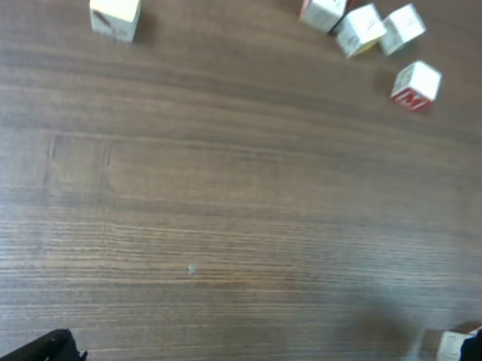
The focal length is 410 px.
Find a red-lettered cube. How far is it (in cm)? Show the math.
Location: (418, 80)
Endpoints: (407, 107), (428, 65)
Size in the image = √((428 − 407)² + (107 − 65)²) = 47 px
Real size ≈ 4.3 cm
Depth = focal length × real size ÷ size in the image = 410 × 4.3 ÷ 47 = 37.5 cm
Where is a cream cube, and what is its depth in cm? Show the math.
Location: (121, 14)
Endpoints: (91, 12), (139, 12)
Size in the image = 139 − 91 = 48 px
Real size ≈ 3.2 cm
Depth = focal length × real size ÷ size in the image = 410 × 3.2 ÷ 48 = 27.3 cm
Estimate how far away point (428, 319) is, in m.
0.378
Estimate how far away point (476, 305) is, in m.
0.401
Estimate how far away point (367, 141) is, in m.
0.384
